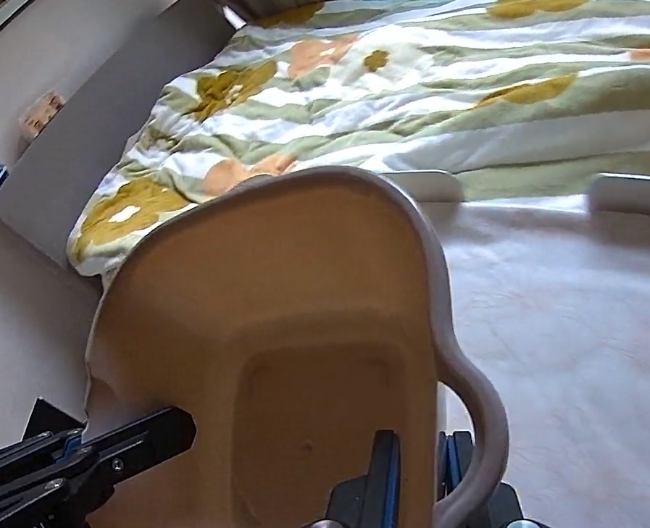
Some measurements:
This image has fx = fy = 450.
From the viewpoint of this photo, point (x=580, y=326) is 24.3 centimetres away.
The direct distance between point (x=148, y=454) and point (x=94, y=132) works out to 128.8 centimetres.
The photo places point (x=94, y=132) at a depth of 116.5 centimetres.
Point (x=148, y=454) appears at a camera distance of 14.7 centimetres.
Along the viewing axis, point (x=133, y=103) lies beyond point (x=235, y=346) by 106.8 centimetres.
Point (x=580, y=326) lies at a distance from point (x=133, y=103) of about 139.2 centimetres.
The camera is separated from point (x=548, y=339) by 25.1 centimetres.
The 3D distance between point (x=235, y=346) and point (x=548, y=339) comes to 18.9 centimetres.
